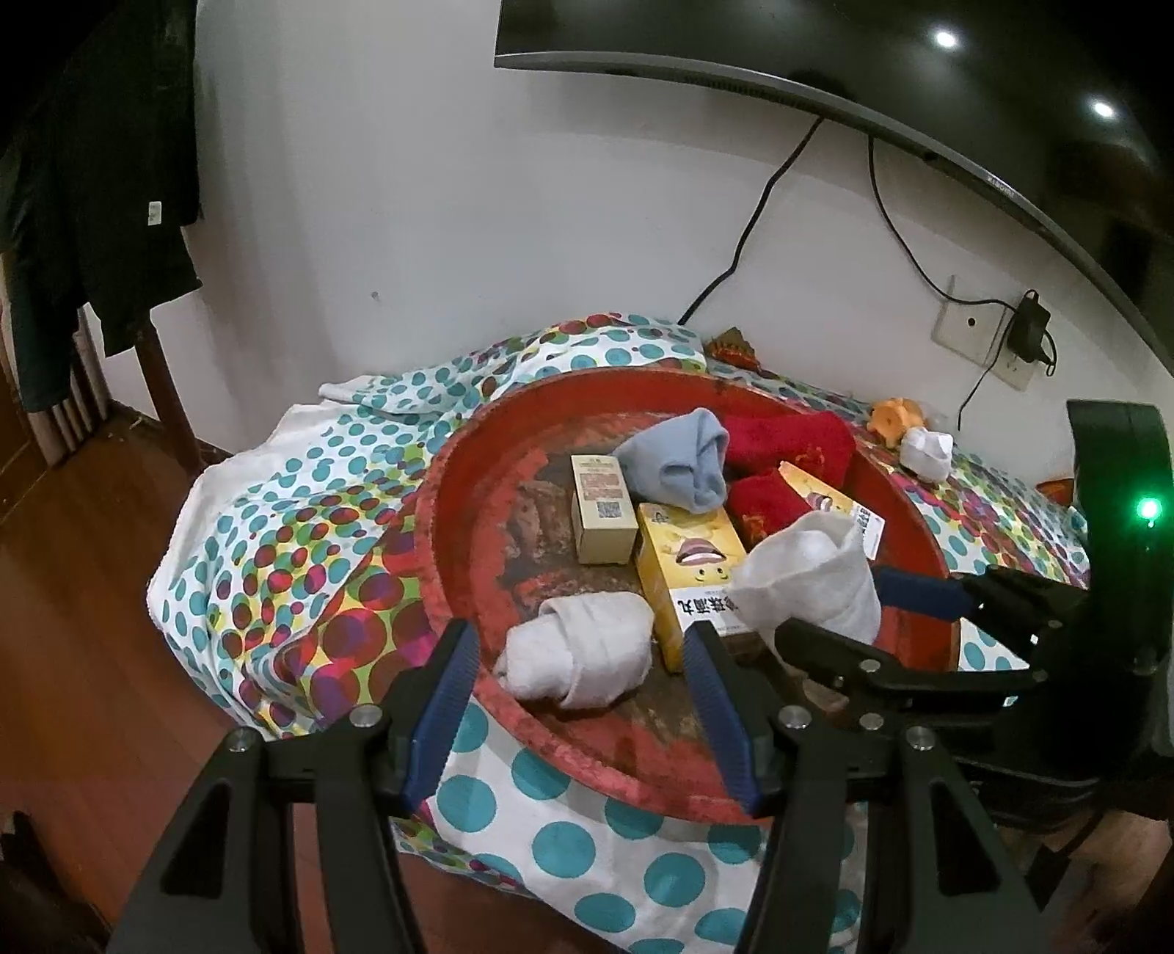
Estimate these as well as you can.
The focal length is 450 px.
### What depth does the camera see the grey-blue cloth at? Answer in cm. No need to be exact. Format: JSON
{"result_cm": 21}

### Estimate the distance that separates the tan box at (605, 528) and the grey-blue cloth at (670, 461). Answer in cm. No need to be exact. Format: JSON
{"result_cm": 5}

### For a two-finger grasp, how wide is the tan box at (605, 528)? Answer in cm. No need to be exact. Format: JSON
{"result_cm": 3}

